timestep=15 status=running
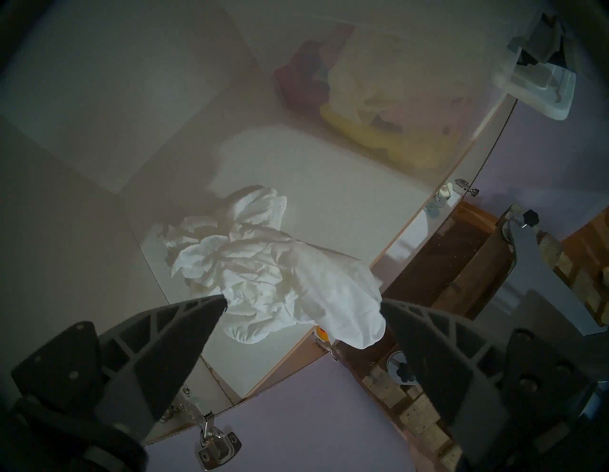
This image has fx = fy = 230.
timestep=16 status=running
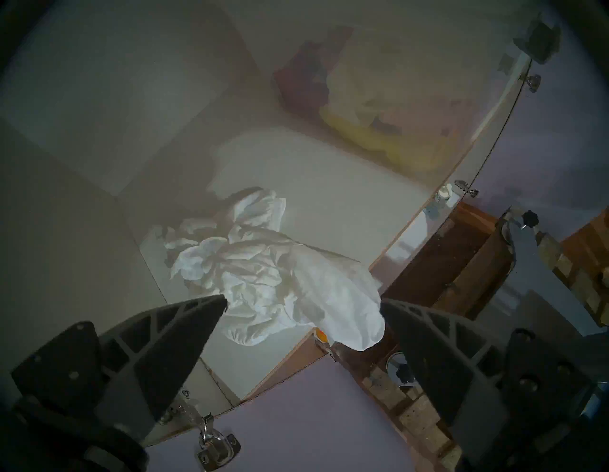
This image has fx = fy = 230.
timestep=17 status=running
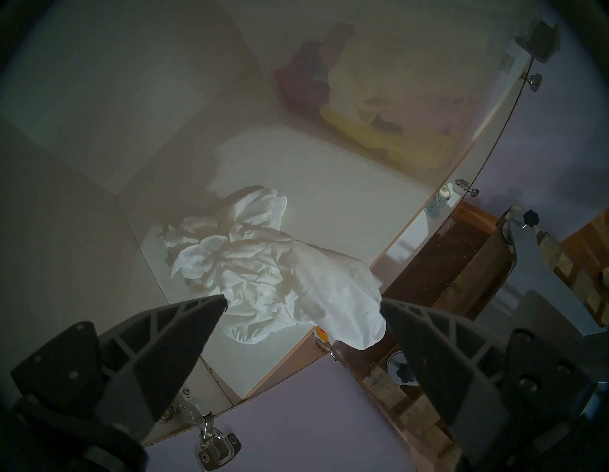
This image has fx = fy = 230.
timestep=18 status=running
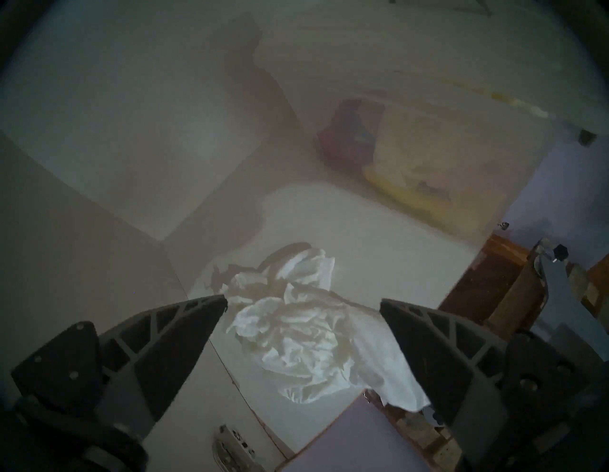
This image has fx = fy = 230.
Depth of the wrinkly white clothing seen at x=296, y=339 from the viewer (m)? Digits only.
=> 0.263
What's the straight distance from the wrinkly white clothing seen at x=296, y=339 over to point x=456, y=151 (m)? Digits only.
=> 0.264
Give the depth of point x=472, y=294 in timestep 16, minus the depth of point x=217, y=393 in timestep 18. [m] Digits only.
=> 0.470
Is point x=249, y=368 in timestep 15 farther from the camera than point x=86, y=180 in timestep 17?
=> No
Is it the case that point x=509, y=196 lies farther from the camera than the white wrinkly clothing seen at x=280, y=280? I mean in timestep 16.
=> Yes
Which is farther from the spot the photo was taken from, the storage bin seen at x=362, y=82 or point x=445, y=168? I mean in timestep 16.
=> point x=445, y=168
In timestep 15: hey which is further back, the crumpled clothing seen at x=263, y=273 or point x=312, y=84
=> point x=312, y=84
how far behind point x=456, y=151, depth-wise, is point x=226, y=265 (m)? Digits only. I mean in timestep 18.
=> 0.229
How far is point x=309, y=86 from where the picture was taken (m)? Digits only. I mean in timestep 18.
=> 0.287
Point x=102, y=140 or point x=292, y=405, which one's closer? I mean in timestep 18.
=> point x=292, y=405
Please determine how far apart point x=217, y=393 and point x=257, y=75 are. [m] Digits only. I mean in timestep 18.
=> 0.600
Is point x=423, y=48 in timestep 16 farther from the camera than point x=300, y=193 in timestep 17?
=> No
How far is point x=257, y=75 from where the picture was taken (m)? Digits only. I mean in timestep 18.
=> 0.476
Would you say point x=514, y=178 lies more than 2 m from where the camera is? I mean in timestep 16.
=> No
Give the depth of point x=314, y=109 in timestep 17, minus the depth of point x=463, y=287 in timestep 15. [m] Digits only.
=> -0.411
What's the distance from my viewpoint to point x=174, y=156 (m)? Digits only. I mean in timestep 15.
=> 0.478
